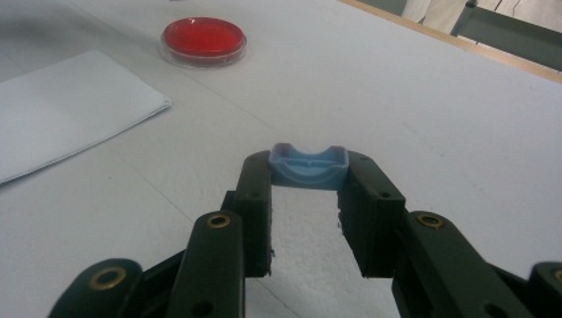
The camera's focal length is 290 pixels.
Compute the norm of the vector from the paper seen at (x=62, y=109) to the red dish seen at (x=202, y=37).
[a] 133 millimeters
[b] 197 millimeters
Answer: [a]
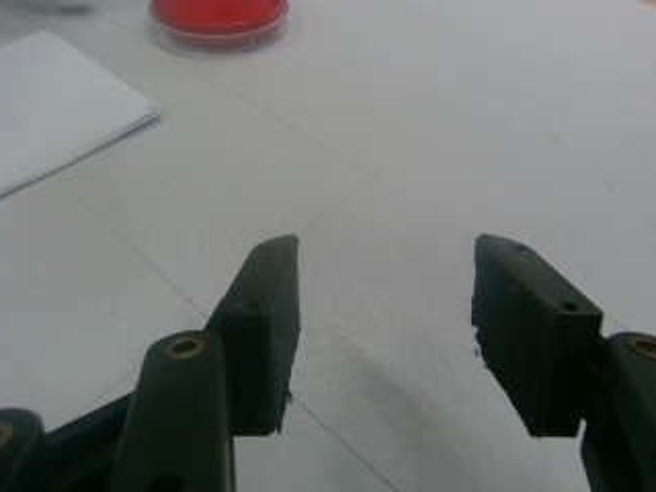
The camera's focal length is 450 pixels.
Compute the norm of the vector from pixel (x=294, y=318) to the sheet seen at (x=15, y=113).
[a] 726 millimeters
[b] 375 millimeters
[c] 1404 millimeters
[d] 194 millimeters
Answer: [d]
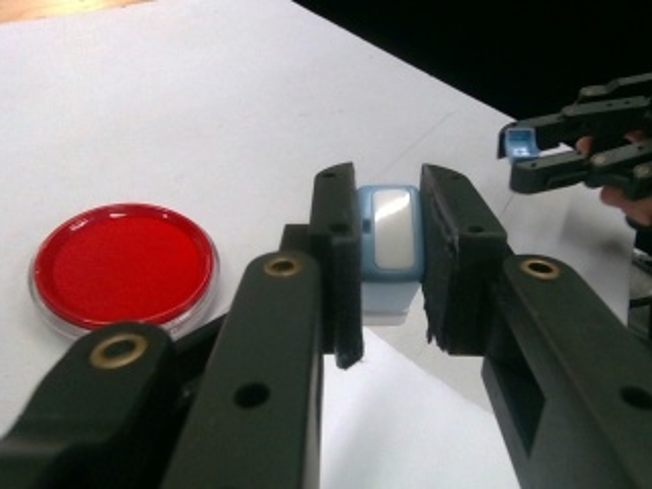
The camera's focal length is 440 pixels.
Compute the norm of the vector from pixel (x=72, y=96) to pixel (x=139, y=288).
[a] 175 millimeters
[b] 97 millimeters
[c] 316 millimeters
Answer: [a]
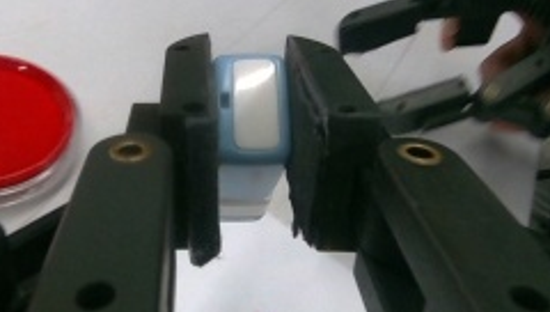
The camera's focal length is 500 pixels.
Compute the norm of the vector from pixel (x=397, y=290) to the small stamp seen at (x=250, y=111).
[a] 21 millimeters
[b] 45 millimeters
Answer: [b]
